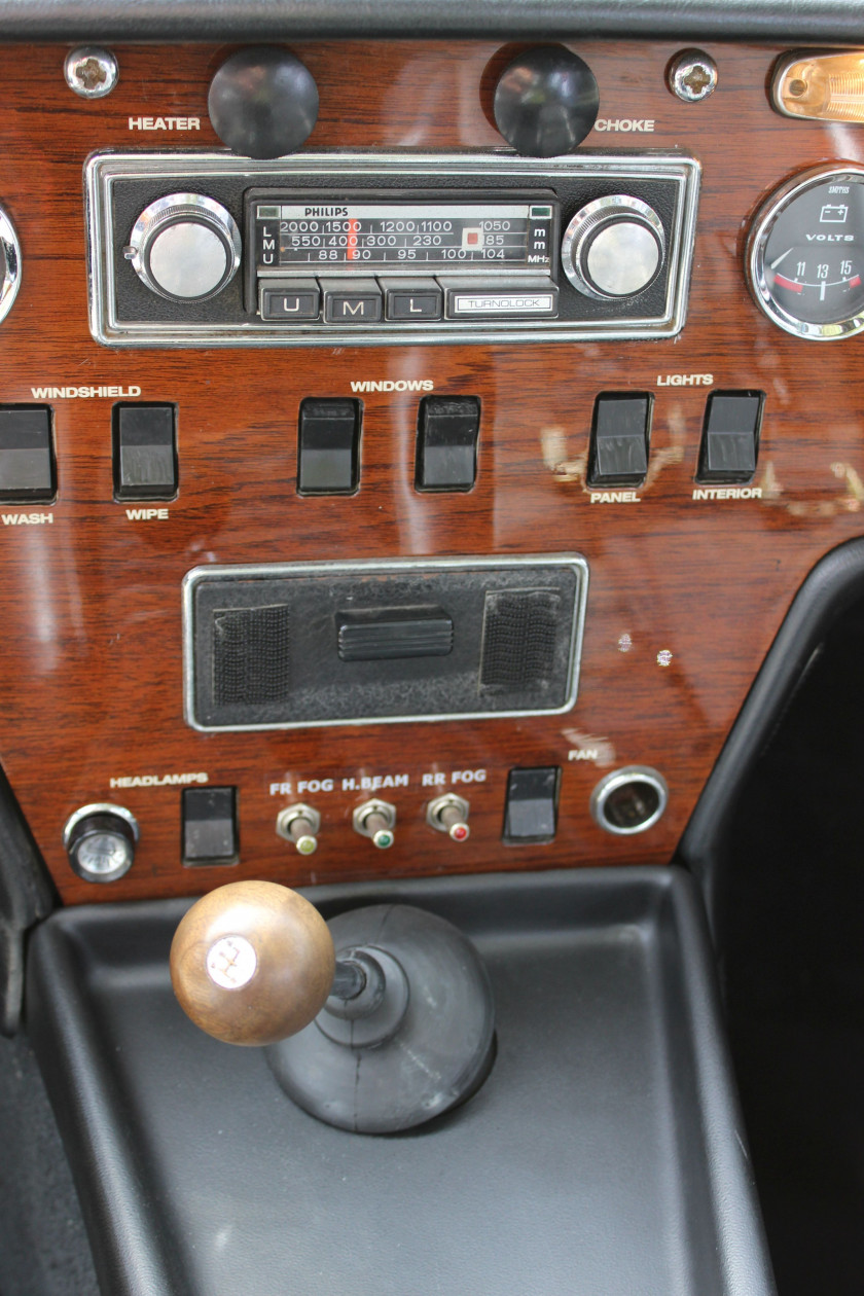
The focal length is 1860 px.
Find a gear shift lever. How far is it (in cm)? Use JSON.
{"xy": [339, 1001], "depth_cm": 63.7}
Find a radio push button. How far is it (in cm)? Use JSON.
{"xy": [500, 298], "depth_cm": 58.3}
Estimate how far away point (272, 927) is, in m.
0.554
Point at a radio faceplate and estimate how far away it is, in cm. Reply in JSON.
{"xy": [386, 250], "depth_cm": 57.2}
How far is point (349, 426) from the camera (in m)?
0.595
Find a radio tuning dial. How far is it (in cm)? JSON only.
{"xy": [184, 248], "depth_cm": 55.3}
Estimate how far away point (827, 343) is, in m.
0.616
